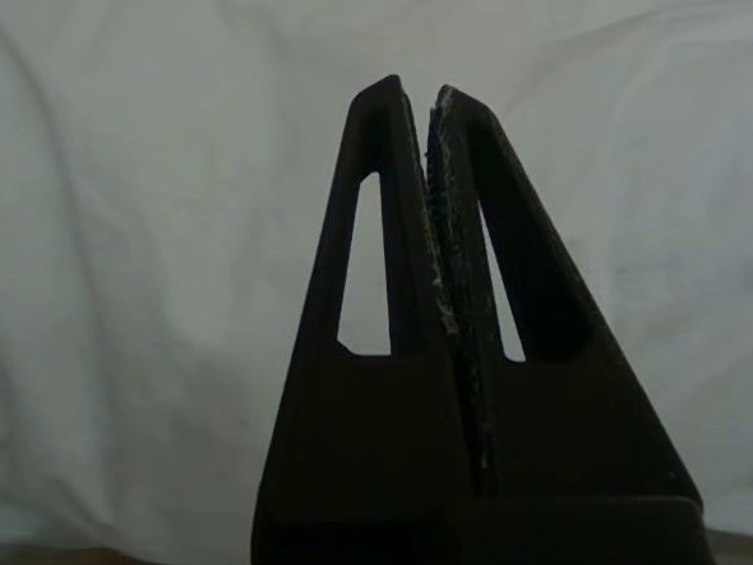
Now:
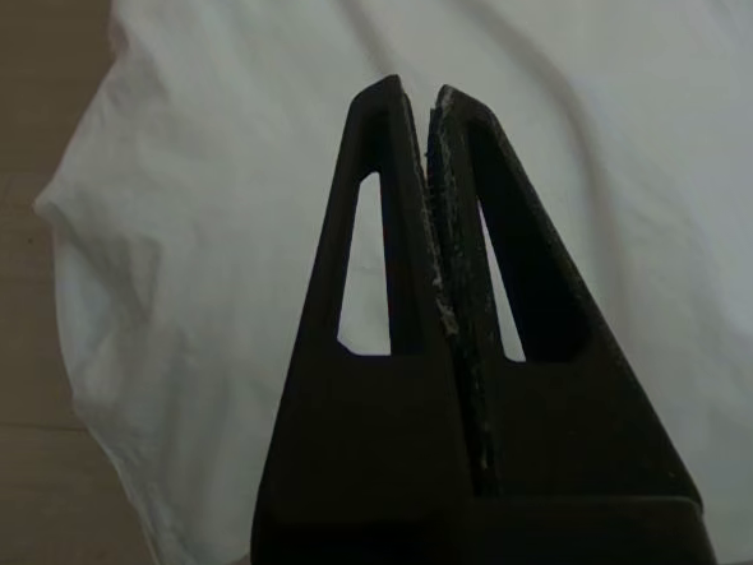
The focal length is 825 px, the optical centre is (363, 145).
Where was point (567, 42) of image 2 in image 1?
[59, 51]
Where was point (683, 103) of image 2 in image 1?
[159, 111]
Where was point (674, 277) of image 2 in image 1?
[128, 282]
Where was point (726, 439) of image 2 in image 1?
[194, 442]
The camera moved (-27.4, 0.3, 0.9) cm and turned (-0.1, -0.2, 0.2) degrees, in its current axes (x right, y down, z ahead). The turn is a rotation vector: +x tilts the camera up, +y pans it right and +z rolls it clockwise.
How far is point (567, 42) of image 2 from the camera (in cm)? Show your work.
Match in image 1: (59, 51)
Lens distortion: small
Without the rotation = (59, 51) rotated by (0.1, 0.2, -0.2) degrees = (62, 51)
Disparity in x = 62 − 567 = -505 px
Pixels from centre = 62 − 363 = -301 px
Depth = (focal length × move right − pixels from centre × move ahead) / disparity = (825 × (-27.4) − (-301) × 0.9) / (-505) = (-22605 − (-270.9)) / (-505) = -22334.1 / (-505) = 44.2 cm
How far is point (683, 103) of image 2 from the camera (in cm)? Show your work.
Match in image 1: (159, 111)
Lens distortion: small
Without the rotation = (159, 111) rotated by (0.1, 0.2, -0.2) degrees = (162, 110)
Disparity in x = 162 − 683 = -521 px
Pixels from centre = 162 − 363 = -201 px
Depth = (focal length × move right − pixels from centre × move ahead) / disparity = (825 × (-27.4) − (-201) × 0.9) / (-521) = (-22605 − (-180.9)) / (-521) = -22424.1 / (-521) = 43.0 cm
